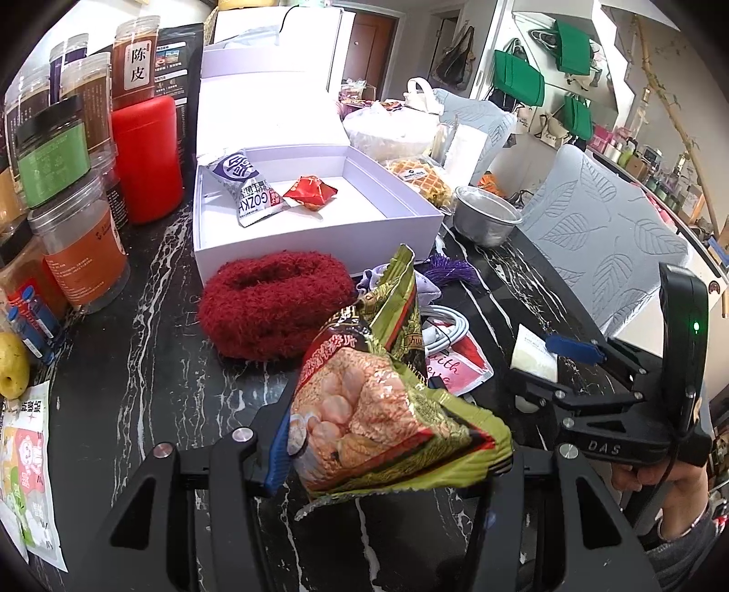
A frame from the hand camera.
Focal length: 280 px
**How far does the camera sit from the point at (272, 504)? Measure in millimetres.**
About 119 millimetres from the camera.

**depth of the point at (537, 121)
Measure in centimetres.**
The camera is 158.0 centimetres from the point at (537, 121).

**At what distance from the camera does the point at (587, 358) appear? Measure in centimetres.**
That's 17.8 centimetres.

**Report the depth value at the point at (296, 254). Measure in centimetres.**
Depth: 18.7 centimetres.

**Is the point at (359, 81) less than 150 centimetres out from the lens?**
yes

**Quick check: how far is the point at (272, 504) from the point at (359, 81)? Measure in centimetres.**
Approximately 98.5 centimetres.

